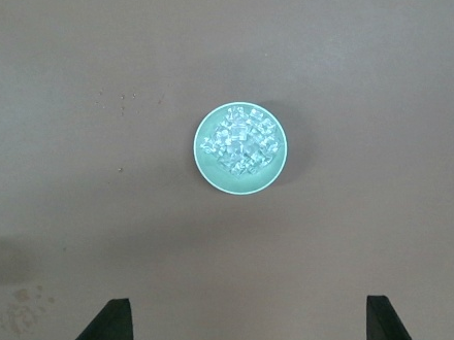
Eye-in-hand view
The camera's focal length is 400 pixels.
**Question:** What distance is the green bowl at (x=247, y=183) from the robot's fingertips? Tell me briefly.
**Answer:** About 43.7 cm from the green bowl.

